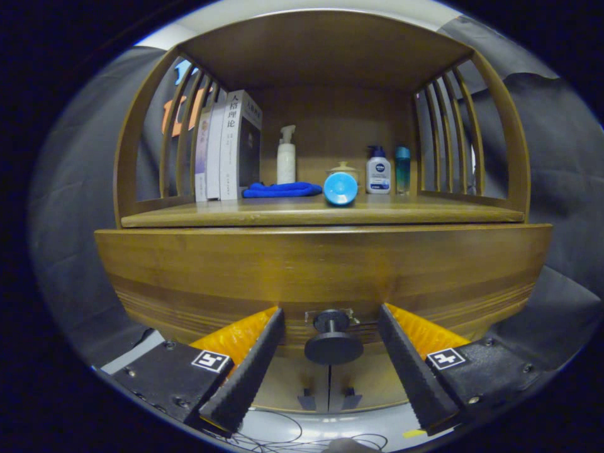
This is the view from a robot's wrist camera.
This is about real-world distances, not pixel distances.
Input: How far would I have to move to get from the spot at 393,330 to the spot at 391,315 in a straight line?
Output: Approximately 0.015 metres
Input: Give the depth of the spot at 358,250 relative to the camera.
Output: Approximately 0.122 metres
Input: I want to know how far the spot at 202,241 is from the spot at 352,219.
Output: Approximately 0.104 metres
